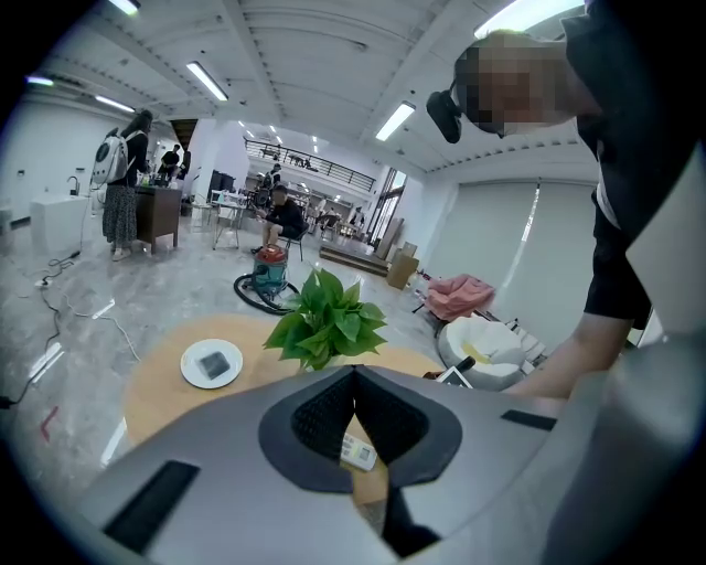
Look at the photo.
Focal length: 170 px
Please give distance of point (435, 355) from point (485, 302). Report lengths in feet.
Answer:
3.6
How far back from the lens is the white plate at (211, 363)? Report lengths in feet.
Answer:
1.0
Could you work out the distance between the white plate at (211, 363) and point (484, 315)? Report lengths in feet.
Answer:
8.9
does the camera sit more than 5 feet from point (483, 236)
Answer yes or no.
Answer:
Yes
the depth at point (484, 315)? Report lengths in feet.
Answer:
6.3
Range to point (435, 355)? Report lengths in feet.
Answer:
5.0
Could you check which is nearer to the camera, point (405, 234) or point (485, 302)?
Answer:
point (485, 302)
Give me the depth of point (357, 164). Report lengths in feet.
Answer:
17.8
